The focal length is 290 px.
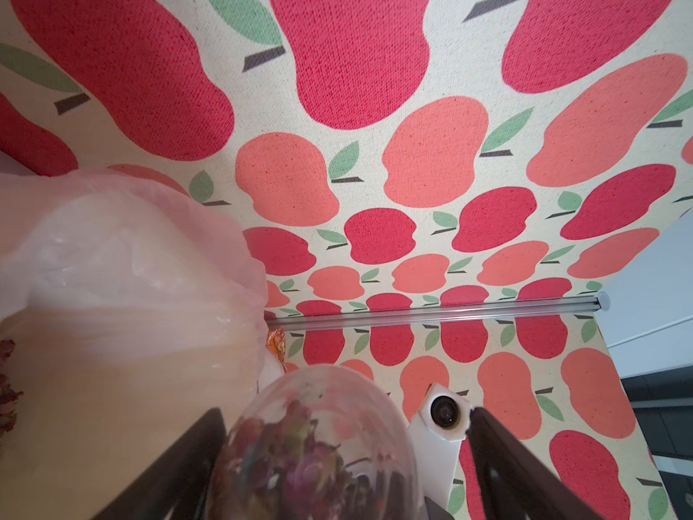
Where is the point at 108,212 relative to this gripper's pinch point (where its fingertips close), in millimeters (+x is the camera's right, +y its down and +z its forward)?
(-112, -70, 40)

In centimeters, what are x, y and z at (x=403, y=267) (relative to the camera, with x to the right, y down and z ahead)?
(12.9, 1.5, 65.2)

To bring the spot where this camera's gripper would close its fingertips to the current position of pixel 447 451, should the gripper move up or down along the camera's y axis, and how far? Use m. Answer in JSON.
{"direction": "down", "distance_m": 0.077}

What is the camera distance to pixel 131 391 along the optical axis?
0.269 m

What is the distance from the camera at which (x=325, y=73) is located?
279 millimetres

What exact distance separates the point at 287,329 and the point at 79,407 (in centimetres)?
63.8

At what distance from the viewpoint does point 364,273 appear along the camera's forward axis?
2.185ft

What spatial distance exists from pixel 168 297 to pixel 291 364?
72.7 centimetres

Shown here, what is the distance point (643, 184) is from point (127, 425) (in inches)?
28.73

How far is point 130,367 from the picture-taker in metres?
0.274

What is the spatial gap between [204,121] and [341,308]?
2.017 feet

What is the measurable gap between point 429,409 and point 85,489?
27.8 centimetres

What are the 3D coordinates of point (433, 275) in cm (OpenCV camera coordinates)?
(20.7, 3.4, 68.8)

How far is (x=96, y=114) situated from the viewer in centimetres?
30.0

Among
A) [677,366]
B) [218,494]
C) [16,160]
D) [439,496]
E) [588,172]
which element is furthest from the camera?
[677,366]

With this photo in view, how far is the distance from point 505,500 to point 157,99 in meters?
0.380

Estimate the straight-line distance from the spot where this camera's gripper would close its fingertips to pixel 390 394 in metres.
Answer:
0.758

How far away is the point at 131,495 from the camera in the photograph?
0.206 feet

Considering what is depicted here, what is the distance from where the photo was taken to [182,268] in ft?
0.595

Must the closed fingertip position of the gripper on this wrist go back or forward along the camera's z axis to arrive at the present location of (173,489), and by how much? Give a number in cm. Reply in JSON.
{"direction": "back", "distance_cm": 2.7}

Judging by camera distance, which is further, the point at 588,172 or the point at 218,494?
the point at 588,172

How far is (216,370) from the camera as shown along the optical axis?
0.272 meters

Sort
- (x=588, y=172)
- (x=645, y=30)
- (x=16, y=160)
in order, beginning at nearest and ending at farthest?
(x=645, y=30), (x=16, y=160), (x=588, y=172)

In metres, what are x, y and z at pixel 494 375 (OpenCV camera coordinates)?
(0.386, 0.282, 0.761)

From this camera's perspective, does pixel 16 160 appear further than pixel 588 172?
No

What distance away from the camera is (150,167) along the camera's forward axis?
36.6 centimetres

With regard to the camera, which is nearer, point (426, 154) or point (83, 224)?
point (83, 224)
